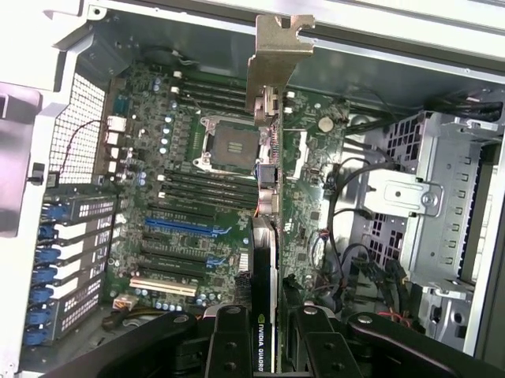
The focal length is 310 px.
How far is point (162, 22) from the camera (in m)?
0.274
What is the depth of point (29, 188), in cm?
26.1
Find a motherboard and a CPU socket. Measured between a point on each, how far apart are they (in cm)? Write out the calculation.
Motherboard: at (186, 149), depth ~ 41.1 cm
CPU socket: at (235, 143), depth ~ 41.2 cm
Difference in the image plane ~ 6.5 cm
Depth difference = 41.2 - 41.1 = 0.1 cm
Distance = sqrt(difference in the image plane**2 + depth difference**2) = sqrt(6.5**2 + 0.1**2) = 6.5 cm
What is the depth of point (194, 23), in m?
0.264
